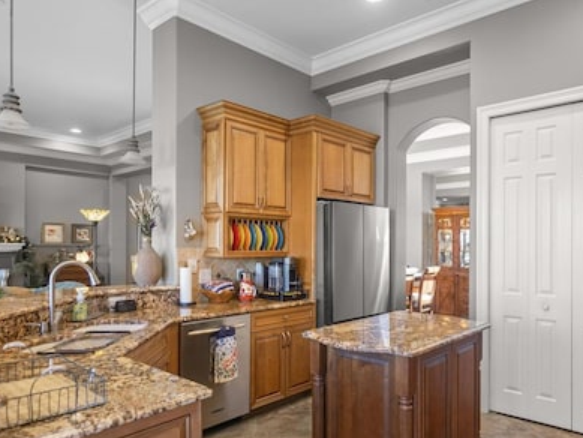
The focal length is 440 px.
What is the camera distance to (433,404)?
2.05 meters

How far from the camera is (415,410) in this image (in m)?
1.94

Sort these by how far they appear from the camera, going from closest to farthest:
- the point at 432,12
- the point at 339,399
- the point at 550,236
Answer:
the point at 339,399 → the point at 550,236 → the point at 432,12

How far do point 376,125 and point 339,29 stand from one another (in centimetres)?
108

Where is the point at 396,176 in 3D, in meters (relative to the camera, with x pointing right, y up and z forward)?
(1.15, 0.46, 4.78)

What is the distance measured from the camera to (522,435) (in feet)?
9.61

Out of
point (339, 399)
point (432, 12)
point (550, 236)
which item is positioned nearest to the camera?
point (339, 399)

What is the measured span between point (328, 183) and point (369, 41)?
1.44m

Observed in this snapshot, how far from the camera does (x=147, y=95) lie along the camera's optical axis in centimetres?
627

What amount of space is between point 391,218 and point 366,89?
1.42 meters

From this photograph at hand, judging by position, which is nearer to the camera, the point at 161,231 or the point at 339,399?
the point at 339,399

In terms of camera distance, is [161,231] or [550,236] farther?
[161,231]

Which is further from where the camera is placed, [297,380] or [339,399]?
[297,380]

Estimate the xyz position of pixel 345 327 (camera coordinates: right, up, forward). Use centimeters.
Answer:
(30, -60, 240)

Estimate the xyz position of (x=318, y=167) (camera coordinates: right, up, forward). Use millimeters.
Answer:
(255, 464, 4076)

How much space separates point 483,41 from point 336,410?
310cm

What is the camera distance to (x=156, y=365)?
8.83 feet

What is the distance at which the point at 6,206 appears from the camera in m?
8.18

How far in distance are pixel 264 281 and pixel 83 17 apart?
2.86 m

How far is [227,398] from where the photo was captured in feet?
10.5

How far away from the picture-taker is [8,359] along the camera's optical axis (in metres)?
1.90

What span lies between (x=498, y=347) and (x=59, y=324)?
3.13 meters

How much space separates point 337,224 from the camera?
4.03 m
